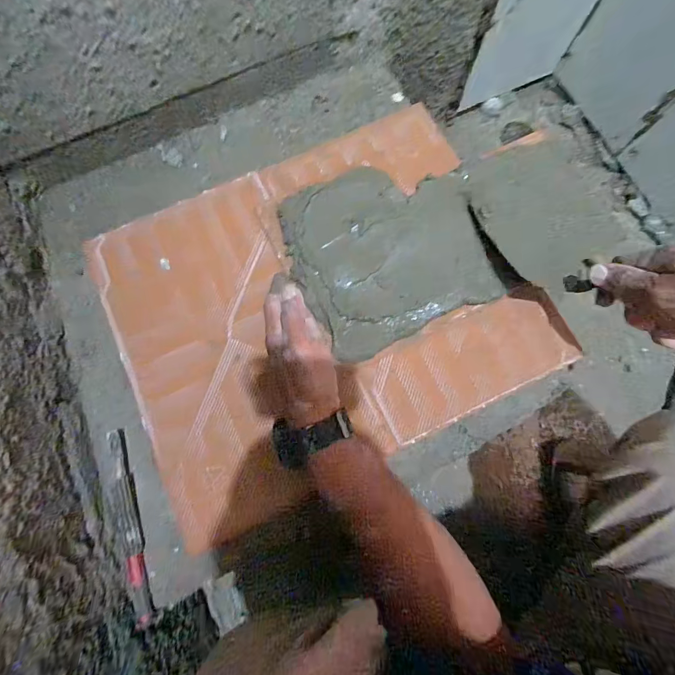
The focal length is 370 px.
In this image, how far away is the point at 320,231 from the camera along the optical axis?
0.445 m

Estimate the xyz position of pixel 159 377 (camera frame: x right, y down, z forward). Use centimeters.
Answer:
(-20.6, 4.5, 42.1)

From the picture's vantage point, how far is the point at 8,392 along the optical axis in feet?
1.184

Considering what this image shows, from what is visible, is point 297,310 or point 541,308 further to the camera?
point 541,308

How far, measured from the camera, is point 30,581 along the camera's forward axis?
31.2cm

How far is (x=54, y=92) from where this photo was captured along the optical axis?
42.0 cm

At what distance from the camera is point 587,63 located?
71.6 centimetres

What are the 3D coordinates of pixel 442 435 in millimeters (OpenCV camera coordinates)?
(132, 122, 478)

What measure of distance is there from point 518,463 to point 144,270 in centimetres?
65.6

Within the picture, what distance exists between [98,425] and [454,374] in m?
0.452

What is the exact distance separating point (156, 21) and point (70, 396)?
0.453m

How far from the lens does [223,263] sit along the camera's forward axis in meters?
0.454

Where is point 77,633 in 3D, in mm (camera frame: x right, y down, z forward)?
(-237, 268, 338)

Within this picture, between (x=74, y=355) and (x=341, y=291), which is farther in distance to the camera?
(x=74, y=355)

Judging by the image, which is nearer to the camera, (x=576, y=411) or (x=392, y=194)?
(x=392, y=194)

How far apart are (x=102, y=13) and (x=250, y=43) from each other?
17.3 cm

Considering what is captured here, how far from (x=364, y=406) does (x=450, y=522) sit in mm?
338

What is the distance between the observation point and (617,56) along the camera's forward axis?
26.42 inches

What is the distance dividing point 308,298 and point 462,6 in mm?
545

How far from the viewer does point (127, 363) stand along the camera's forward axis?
436 millimetres

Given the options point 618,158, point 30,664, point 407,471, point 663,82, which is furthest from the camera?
point 618,158

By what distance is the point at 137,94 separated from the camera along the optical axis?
46.6 cm

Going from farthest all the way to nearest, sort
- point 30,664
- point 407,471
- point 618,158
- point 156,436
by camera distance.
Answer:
1. point 618,158
2. point 407,471
3. point 156,436
4. point 30,664
